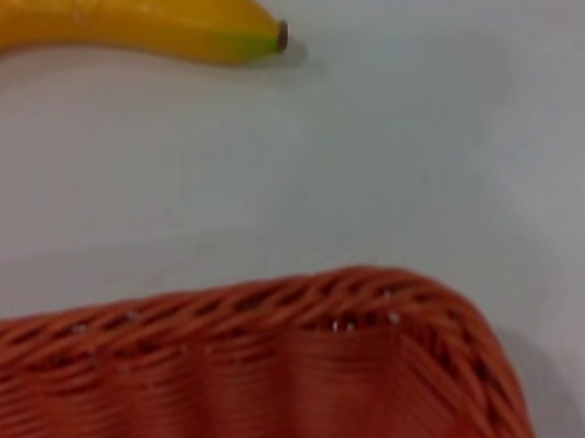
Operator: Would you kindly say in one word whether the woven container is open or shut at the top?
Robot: Open
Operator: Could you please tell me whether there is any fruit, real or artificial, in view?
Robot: Yes, there is a banana in view.
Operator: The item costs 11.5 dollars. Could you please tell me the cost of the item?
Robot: 11.5 dollars
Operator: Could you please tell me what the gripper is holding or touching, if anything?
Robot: Nothing that can be seen
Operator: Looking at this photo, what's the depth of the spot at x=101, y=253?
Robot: 0.368 m.
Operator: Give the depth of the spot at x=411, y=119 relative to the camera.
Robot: 0.378 m.
